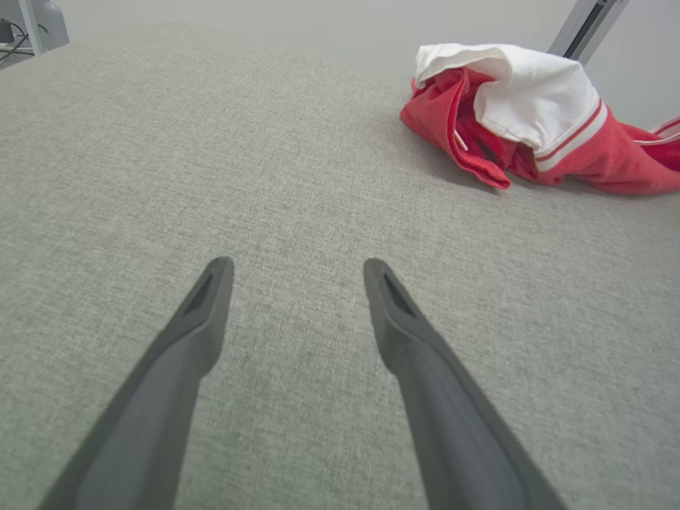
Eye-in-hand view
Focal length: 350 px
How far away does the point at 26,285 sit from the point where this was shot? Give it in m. 0.124 m or so.
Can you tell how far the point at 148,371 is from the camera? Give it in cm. Roughly 6.4 cm.
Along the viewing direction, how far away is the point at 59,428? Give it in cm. Estimated at 10.1 cm.
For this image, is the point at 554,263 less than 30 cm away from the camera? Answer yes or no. Yes.
